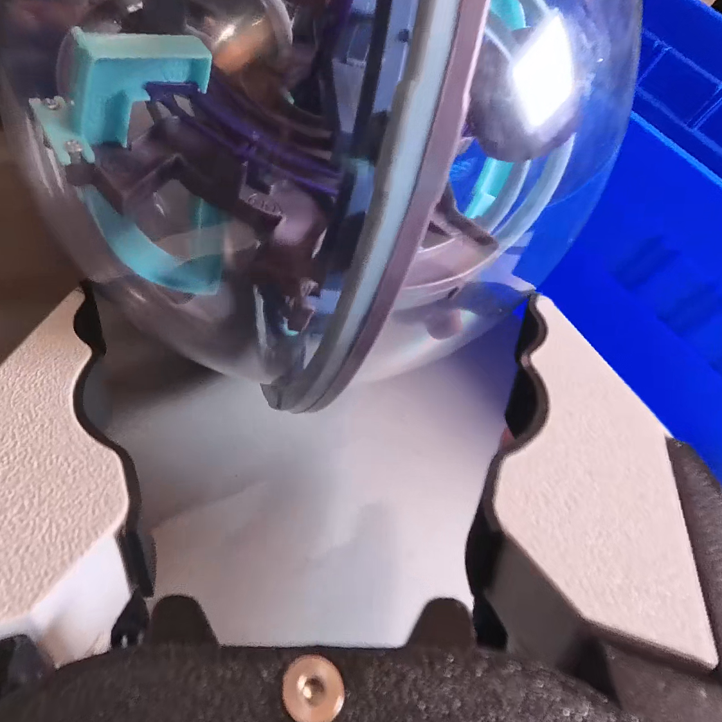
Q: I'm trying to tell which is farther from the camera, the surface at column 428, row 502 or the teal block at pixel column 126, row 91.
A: the surface at column 428, row 502
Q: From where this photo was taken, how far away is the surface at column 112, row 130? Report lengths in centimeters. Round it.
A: about 8 cm
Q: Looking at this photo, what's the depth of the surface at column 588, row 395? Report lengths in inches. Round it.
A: about 4 in
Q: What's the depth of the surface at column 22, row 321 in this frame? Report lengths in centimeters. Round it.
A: about 17 cm
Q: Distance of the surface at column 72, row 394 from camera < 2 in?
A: no
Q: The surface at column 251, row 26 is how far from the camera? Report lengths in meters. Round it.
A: about 0.08 m
